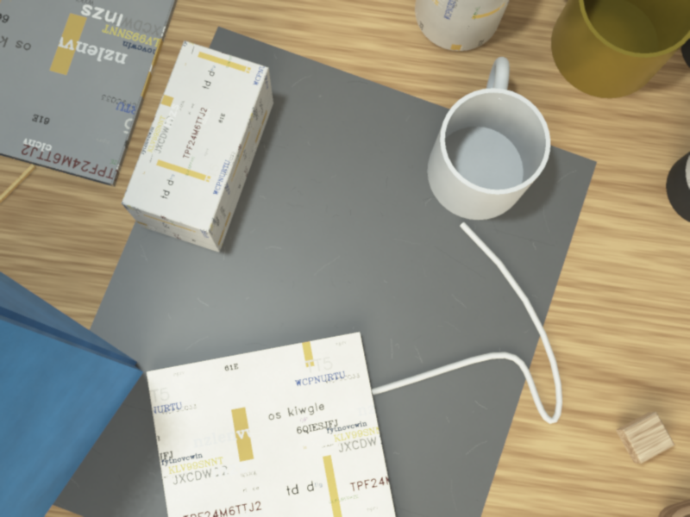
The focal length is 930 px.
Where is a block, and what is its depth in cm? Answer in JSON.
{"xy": [645, 437], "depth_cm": 66.7}
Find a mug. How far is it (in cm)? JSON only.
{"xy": [488, 150], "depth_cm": 71.8}
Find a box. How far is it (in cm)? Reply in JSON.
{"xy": [200, 146], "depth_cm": 64.1}
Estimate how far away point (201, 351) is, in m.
0.69
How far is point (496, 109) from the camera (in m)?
0.68
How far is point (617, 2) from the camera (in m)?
0.74
